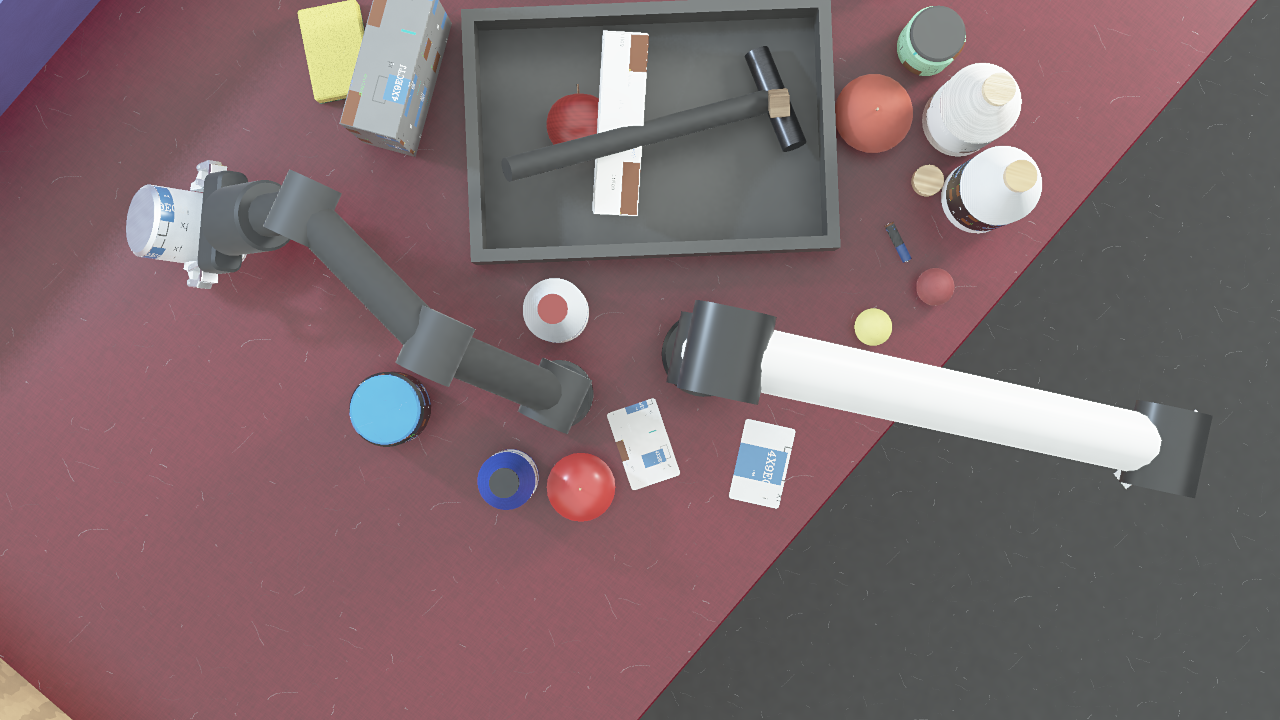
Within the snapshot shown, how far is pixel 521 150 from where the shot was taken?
2.570 meters

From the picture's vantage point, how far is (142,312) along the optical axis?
257.3cm

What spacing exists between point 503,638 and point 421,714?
0.388 feet

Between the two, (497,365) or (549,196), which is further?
(549,196)

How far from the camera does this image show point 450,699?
2572 millimetres

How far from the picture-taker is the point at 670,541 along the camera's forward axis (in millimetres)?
2573

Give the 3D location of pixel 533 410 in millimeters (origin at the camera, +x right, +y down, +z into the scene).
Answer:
(-105, 50, 2409)

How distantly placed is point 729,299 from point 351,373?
40.8 cm

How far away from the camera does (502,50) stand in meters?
2.570

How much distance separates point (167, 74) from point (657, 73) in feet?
1.701

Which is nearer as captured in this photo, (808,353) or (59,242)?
(808,353)

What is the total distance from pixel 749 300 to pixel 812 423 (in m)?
0.146

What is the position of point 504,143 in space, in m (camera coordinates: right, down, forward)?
(-0.143, -0.229, 2.570)

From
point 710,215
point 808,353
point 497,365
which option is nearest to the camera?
point 808,353

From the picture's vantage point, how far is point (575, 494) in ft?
8.226

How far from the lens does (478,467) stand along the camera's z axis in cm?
257.3

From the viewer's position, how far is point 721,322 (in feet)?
6.437

